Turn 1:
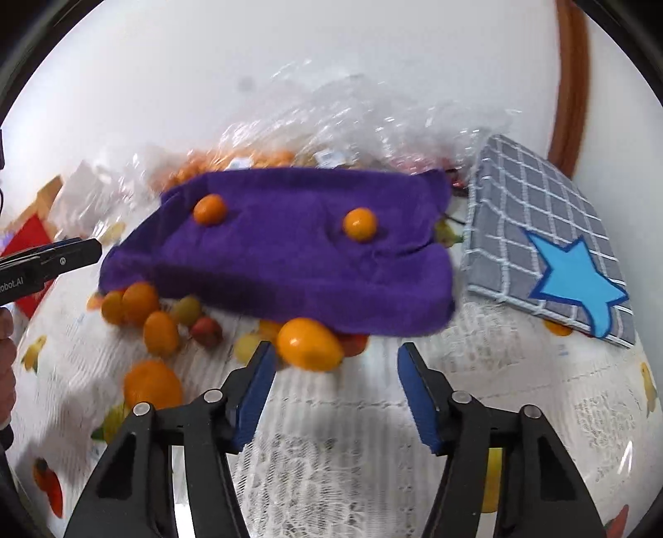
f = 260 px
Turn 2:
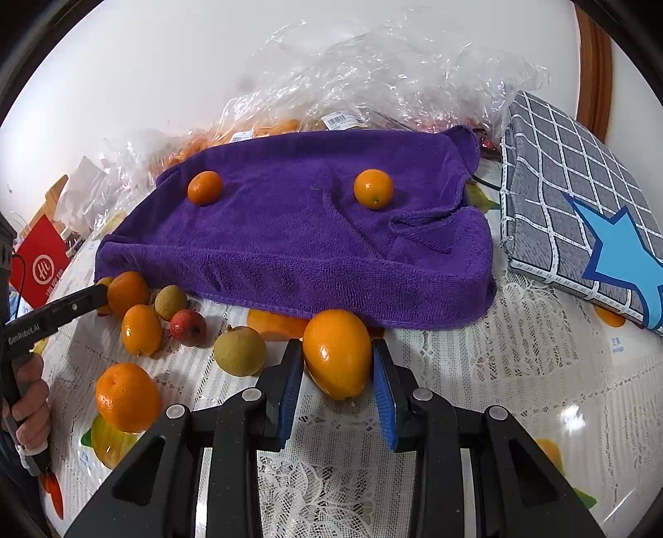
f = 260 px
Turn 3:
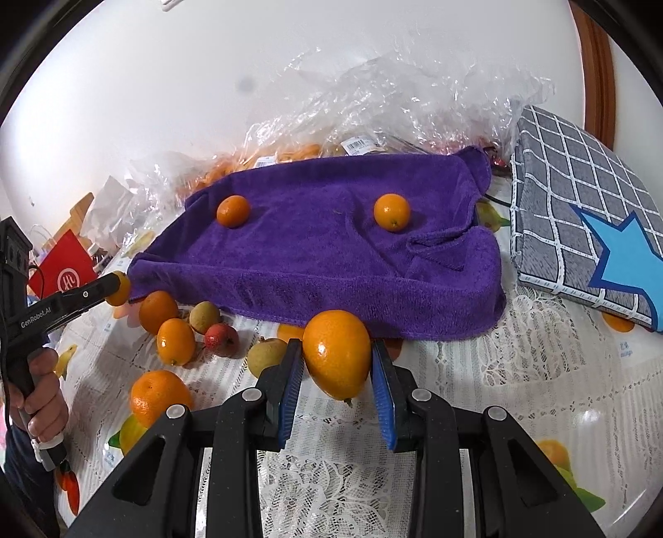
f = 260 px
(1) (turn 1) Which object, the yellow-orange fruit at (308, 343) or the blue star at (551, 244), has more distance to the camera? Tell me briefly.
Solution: The blue star.
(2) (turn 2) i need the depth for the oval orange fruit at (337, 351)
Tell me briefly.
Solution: Approximately 100 millimeters.
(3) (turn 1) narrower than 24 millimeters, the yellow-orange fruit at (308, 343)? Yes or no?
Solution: no
